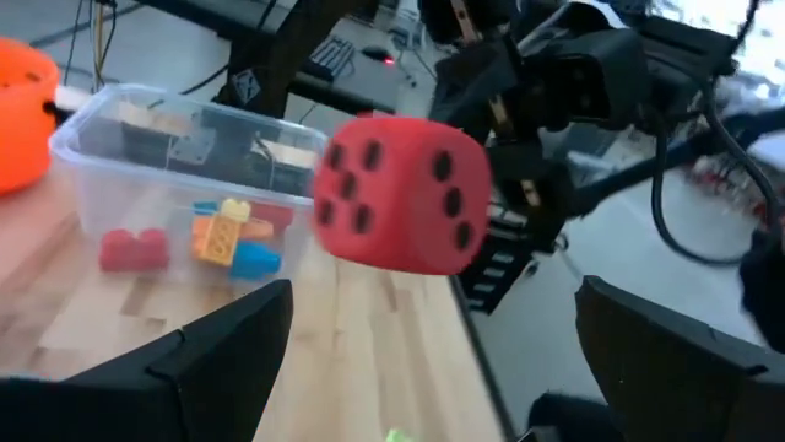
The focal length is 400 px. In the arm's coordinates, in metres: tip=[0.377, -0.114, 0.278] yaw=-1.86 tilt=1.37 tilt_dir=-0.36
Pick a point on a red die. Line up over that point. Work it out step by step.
Red die: pixel (405, 194)
Going straight down, the gripper lands: below the image
Gap right in the image ≈ -0.001 m
Gap up in the image ≈ 0.084 m
Image right, in the arm's axes = (cos(yaw), sin(yaw)) = (cos(-1.86), sin(-1.86)) = (-0.285, -0.958)
Image up, in the arm's axes = (-sin(yaw), cos(yaw)) = (0.958, -0.285)
Move = gap right × image right + gap up × image up = -0.001 × (-0.285, -0.958) + 0.084 × (0.958, -0.285) = (0.081, -0.023) m
New position = tip + move = (0.377, -0.114) + (0.081, -0.023) = (0.458, -0.137) m
Distance to move = √(0.081² + (-0.023)²) = 0.084 m
Lined up before the move (within 0.02 m)? 0.084 ≥ 0.02, so no
